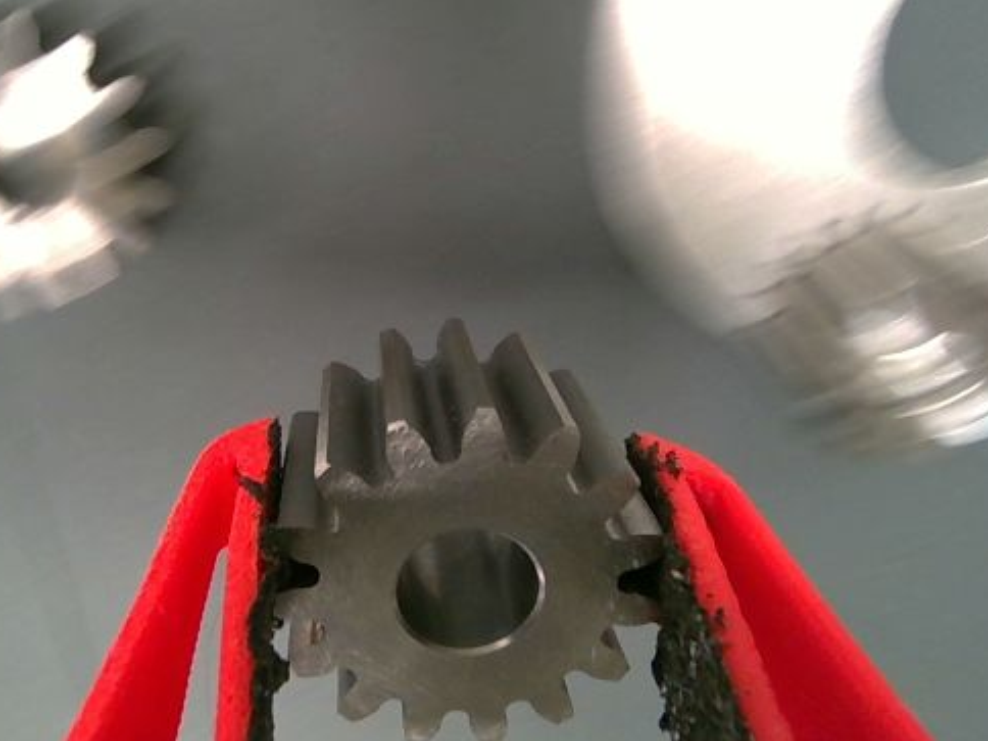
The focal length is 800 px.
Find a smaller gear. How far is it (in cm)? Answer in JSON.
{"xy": [456, 568], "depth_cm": 8.9}
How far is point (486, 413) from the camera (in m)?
0.08
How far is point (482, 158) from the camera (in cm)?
16.2
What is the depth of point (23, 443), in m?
0.20
